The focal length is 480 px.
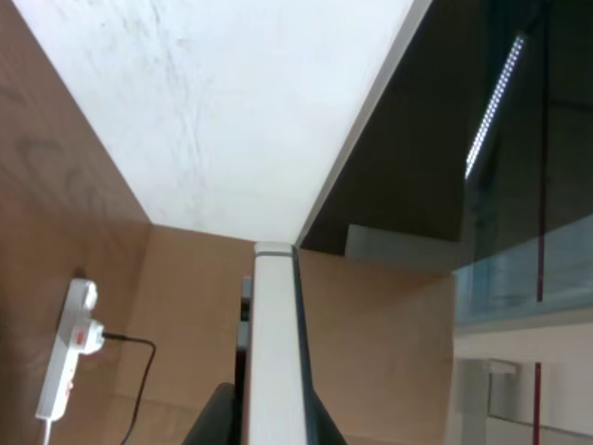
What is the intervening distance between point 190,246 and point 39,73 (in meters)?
0.716

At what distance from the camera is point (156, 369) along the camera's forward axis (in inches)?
43.18

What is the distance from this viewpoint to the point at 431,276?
1.189 m

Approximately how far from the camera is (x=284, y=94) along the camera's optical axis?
0.510m

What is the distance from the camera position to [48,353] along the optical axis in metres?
0.669

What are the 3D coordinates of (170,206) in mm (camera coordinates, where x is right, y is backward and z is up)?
(-261, -980, 33)

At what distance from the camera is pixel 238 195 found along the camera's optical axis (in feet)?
2.692

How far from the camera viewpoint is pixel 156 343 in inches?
43.87

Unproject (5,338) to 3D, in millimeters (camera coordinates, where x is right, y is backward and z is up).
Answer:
(-337, -531, -134)

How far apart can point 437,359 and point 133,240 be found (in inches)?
29.25

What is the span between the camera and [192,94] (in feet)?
1.772

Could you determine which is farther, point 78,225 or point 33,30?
point 78,225

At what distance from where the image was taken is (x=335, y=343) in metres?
1.131

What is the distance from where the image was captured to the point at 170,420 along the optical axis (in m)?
1.067

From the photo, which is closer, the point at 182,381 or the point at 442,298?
the point at 182,381

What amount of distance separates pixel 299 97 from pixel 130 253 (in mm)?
670

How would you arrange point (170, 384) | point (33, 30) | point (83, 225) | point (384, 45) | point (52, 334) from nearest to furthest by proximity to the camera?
point (384, 45), point (33, 30), point (52, 334), point (83, 225), point (170, 384)

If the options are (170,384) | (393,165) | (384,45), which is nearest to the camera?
(384,45)

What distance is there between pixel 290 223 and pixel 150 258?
41.8cm

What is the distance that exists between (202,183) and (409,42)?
463 millimetres

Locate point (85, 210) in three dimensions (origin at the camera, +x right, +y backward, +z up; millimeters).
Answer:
(-324, -720, 18)

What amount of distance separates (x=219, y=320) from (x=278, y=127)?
68.2 centimetres

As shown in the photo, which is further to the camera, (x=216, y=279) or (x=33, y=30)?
(x=216, y=279)
